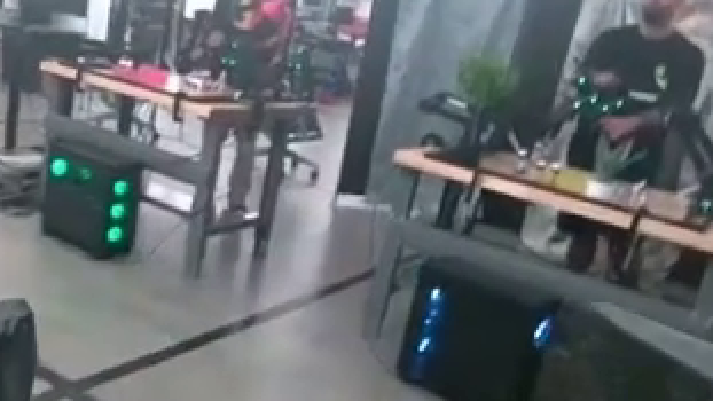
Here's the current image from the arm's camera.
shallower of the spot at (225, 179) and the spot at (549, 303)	The spot at (549, 303).
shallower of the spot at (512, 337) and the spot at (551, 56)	The spot at (512, 337).
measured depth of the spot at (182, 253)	12 feet.
